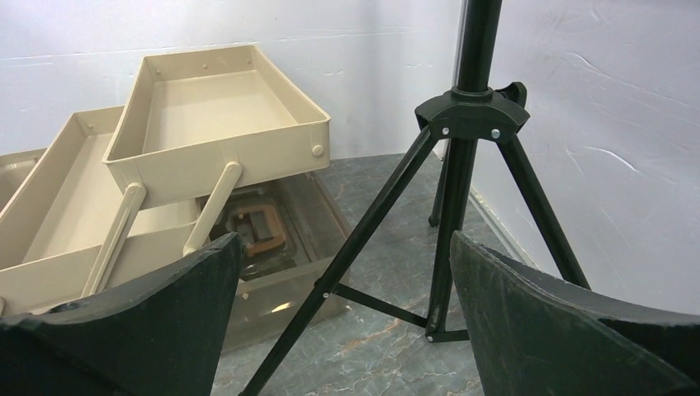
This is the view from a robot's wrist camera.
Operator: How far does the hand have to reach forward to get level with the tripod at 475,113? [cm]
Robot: ~9.9 centimetres
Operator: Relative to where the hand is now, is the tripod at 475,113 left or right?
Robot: Right
